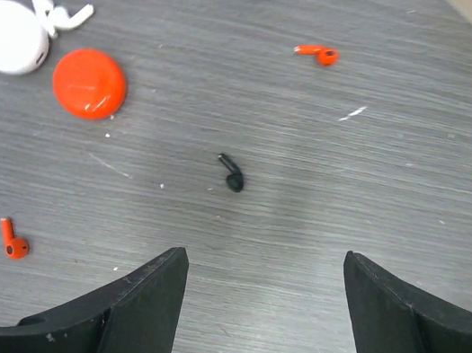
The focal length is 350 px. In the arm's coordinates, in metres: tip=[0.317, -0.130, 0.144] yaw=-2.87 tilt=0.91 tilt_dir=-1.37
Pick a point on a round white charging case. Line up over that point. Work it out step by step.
Round white charging case: pixel (13, 36)
Spot straight below the gripper: (250, 242)
Gap right in the image ≈ -0.166 m
Gap up in the image ≈ 0.142 m
Image right, in the arm's axes = (cos(yaw), sin(yaw)) = (cos(-2.87), sin(-2.87)) = (-0.963, -0.268)
Image up, in the arm's axes = (-sin(yaw), cos(yaw)) = (0.268, -0.963)
Move = gap right * image right + gap up * image up = -0.166 * (-0.963, -0.268) + 0.142 * (0.268, -0.963) = (0.198, -0.092) m
New position = tip + move = (0.317, -0.130) + (0.198, -0.092) = (0.515, -0.222) m
Length of the move = sqrt(0.198^2 + (-0.092)^2) = 0.218 m
Lined up to begin with (within 0.02 m)? 0.218 >= 0.02, so no
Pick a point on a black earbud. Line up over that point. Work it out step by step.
Black earbud: pixel (236, 180)
Spot straight below the gripper: (250, 242)
Gap right in the image ≈ -0.011 m
Gap up in the image ≈ 0.046 m
Image right, in the arm's axes = (cos(yaw), sin(yaw)) = (cos(-2.87), sin(-2.87)) = (-0.963, -0.268)
Image up, in the arm's axes = (-sin(yaw), cos(yaw)) = (0.268, -0.963)
Move = gap right * image right + gap up * image up = -0.011 * (-0.963, -0.268) + 0.046 * (0.268, -0.963) = (0.023, -0.041) m
New position = tip + move = (0.317, -0.130) + (0.023, -0.041) = (0.340, -0.171) m
Length of the move = sqrt(0.023^2 + (-0.041)^2) = 0.047 m
Lined up to begin with (within 0.02 m)? 0.047 >= 0.02, so no
